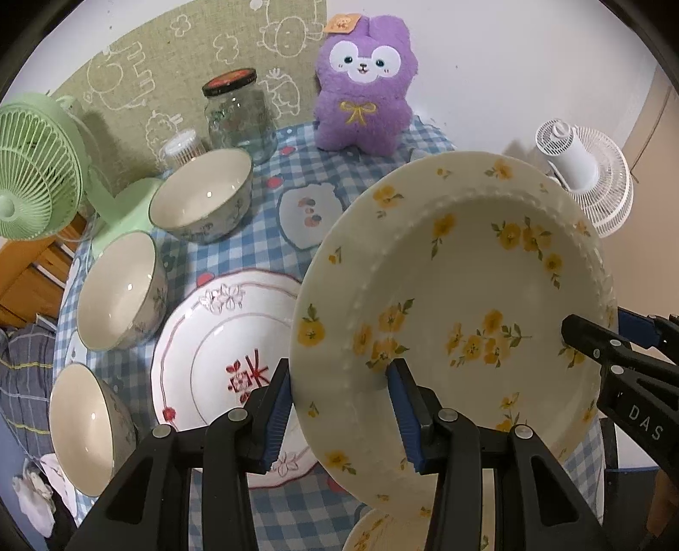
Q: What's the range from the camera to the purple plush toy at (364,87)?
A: Roughly 26.6 centimeters.
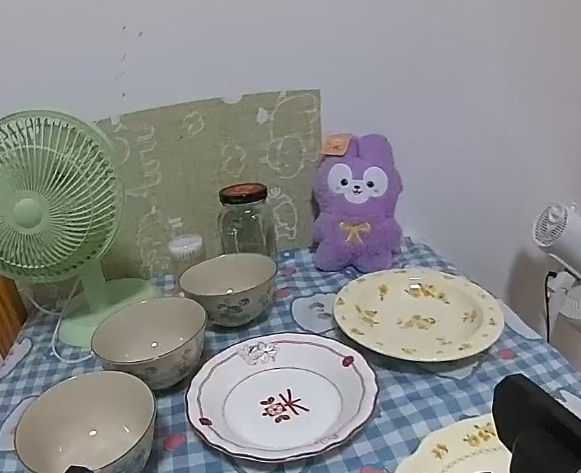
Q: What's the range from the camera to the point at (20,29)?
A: Roughly 52.4 centimeters.
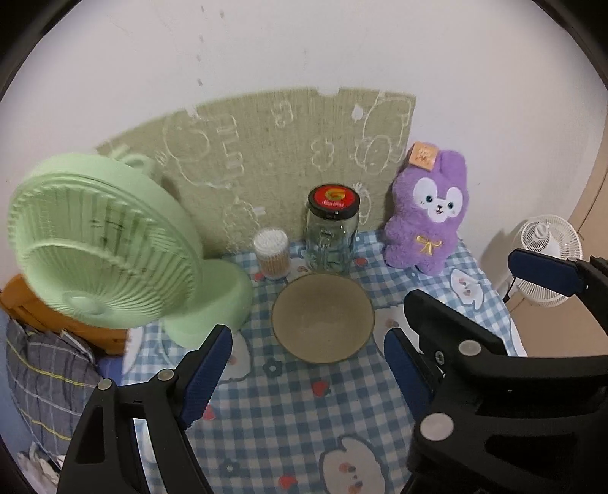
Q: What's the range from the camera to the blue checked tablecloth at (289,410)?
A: Roughly 26.1 centimeters.
